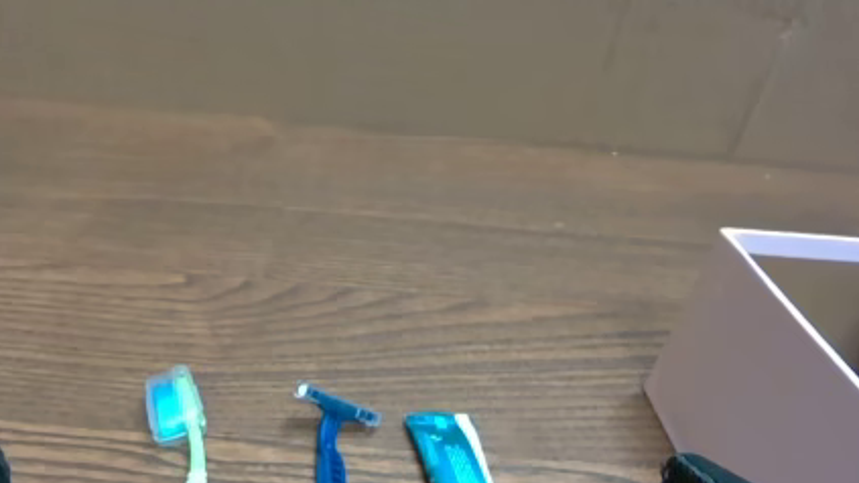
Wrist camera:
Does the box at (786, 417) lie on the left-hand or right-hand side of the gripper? Right.
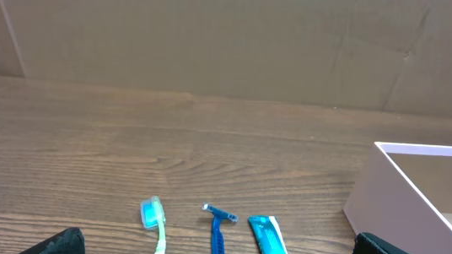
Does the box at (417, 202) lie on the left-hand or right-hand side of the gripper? Right.
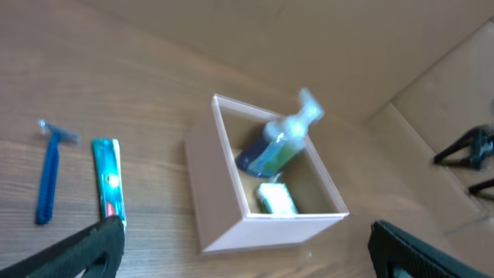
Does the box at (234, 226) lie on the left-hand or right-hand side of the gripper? Left.
